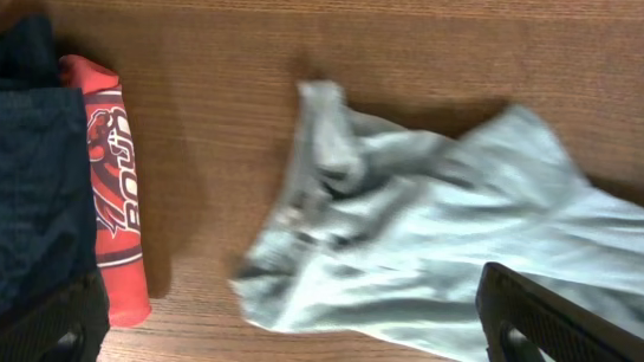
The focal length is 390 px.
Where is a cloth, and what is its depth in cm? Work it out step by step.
Location: (88, 77)
Edge pixels: (88, 61), (137, 323)
Apparent size = √((137 - 88)² + (323 - 61)²) = 267 px
Actual size ≈ 19.9 cm
Depth = focal length · actual size / apparent size = 390 · 19.9 / 267 = 29.1 cm
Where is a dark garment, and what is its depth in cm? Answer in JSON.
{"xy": [4, 185], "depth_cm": 24.3}
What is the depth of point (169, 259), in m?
0.31
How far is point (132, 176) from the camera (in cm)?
29.3
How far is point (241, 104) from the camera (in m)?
0.30
